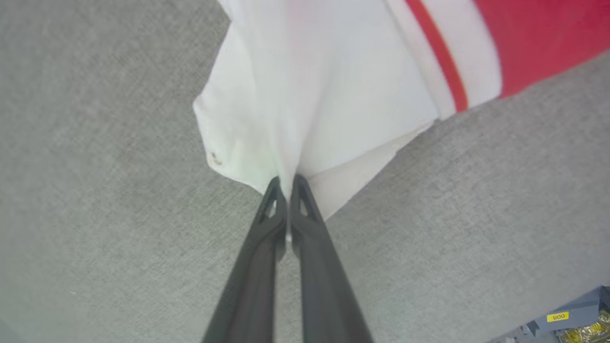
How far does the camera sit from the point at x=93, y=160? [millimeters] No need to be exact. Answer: About 142 mm.
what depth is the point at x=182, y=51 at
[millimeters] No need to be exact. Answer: About 111 mm.
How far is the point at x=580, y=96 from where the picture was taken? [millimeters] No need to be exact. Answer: About 95 mm.
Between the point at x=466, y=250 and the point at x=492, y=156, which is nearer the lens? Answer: The point at x=492, y=156.
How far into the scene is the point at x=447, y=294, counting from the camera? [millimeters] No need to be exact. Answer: About 142 mm.
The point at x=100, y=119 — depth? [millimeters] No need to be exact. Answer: About 132 mm.
